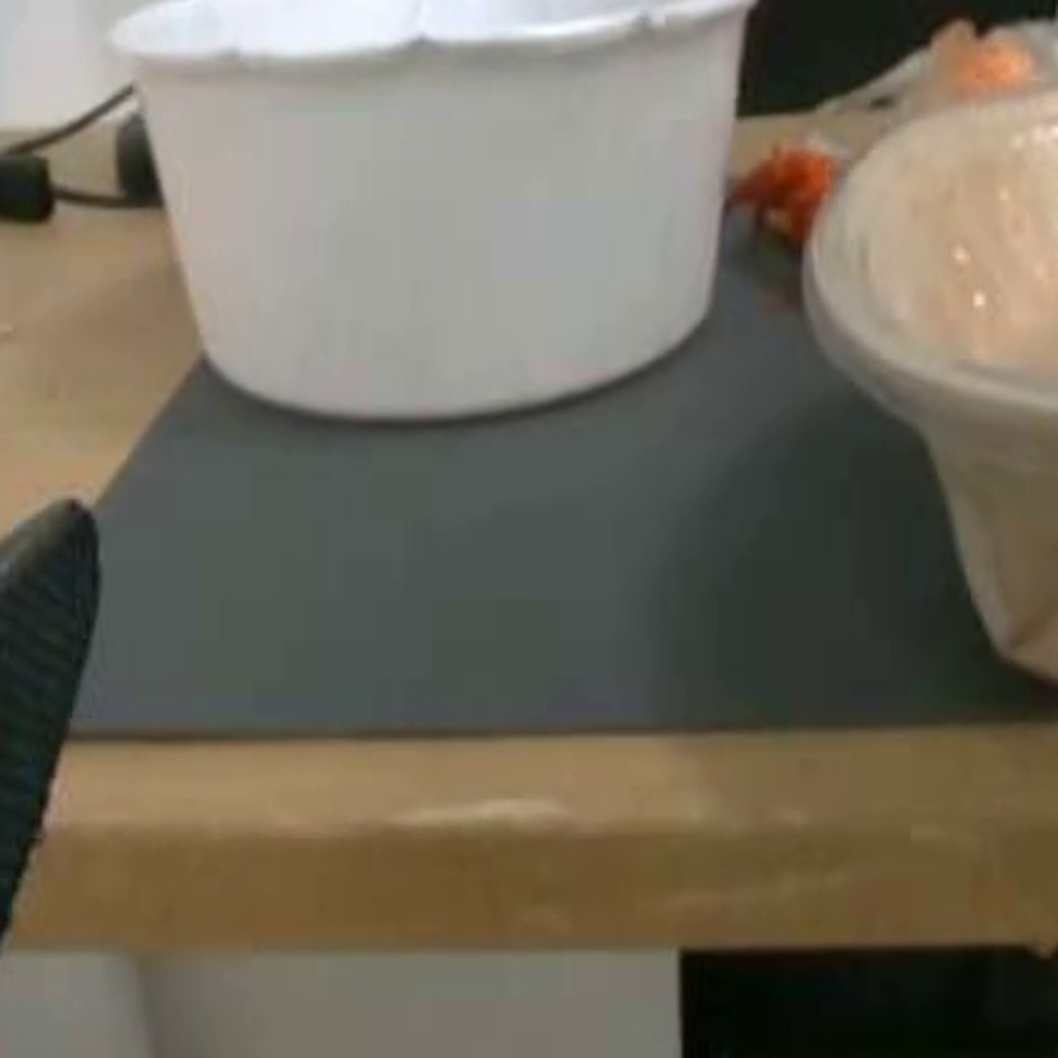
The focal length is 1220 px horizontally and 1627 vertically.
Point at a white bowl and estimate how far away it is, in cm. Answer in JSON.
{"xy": [445, 170], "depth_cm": 34.7}
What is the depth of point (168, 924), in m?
0.251
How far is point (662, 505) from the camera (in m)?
0.332
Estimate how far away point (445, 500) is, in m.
0.344
